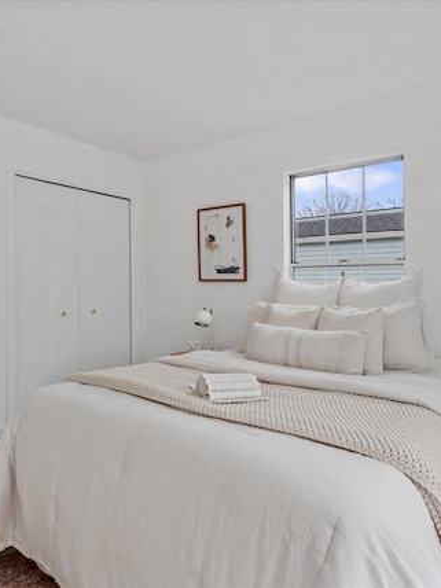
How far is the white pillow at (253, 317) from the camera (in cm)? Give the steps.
Endpoints: (261, 301), (242, 354)
Physical size: about 38.4 cm
Size in the image = sqrt((261 - 242)^2 + (354 - 301)^2) = 56 px
Focal length: about 450 px
Depth = focal length * physical size / size in the image = 450 * 38.4 / 56 = 308.6 cm
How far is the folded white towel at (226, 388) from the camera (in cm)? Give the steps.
Endpoints: (190, 387), (261, 387)
Physical size: about 28.5 cm
Size in the image = 261 - 190 = 71 px
Depth = focal length * physical size / size in the image = 450 * 28.5 / 71 = 180.6 cm
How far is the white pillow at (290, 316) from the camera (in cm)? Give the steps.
Endpoints: (266, 314), (319, 318)
Physical size: about 33.0 cm
Size in the image = sqrt((319 - 266)^2 + (318 - 314)^2) = 53 px
Depth = focal length * physical size / size in the image = 450 * 33.0 / 53 = 280.2 cm
